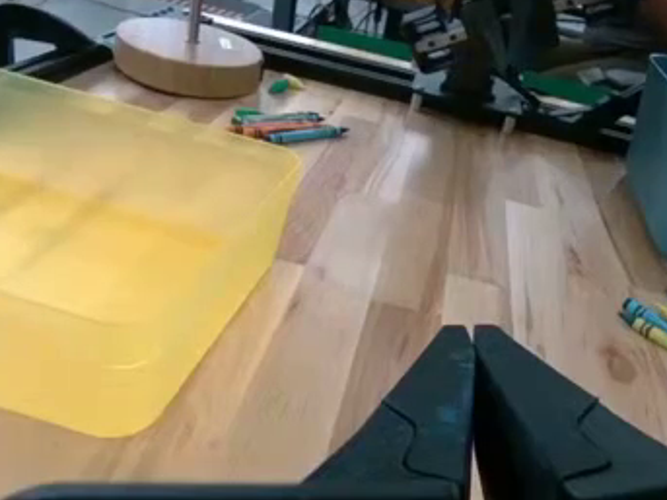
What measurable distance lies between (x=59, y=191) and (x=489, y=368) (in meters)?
0.402

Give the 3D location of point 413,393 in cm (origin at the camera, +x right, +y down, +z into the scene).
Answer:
(1.0, 1.8, 7.8)

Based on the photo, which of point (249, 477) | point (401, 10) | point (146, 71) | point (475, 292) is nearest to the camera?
point (249, 477)

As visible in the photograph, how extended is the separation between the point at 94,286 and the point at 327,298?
0.125m

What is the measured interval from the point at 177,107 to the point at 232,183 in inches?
8.95

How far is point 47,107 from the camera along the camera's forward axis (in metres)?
0.412

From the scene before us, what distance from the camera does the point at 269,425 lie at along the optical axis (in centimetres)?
28.6

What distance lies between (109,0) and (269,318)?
430.2 centimetres

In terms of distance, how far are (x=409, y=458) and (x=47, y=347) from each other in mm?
212

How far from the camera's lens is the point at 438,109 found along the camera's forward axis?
0.714 metres

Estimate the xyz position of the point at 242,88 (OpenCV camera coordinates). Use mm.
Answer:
(-88, -161, 643)

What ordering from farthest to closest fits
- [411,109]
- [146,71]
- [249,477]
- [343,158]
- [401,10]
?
[401,10], [411,109], [146,71], [343,158], [249,477]

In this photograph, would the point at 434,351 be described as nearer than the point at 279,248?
Yes

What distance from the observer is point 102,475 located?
0.835ft

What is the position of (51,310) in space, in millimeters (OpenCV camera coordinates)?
(-96, 21, 231)

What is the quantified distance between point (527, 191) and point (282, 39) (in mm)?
400

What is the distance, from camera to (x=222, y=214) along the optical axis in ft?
1.346

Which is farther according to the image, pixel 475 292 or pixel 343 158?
pixel 343 158

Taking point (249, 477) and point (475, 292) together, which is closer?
point (249, 477)

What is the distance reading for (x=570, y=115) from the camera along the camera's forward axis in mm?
718

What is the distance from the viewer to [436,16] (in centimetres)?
56.1

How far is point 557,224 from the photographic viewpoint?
0.512 metres

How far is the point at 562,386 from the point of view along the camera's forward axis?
0.077 meters
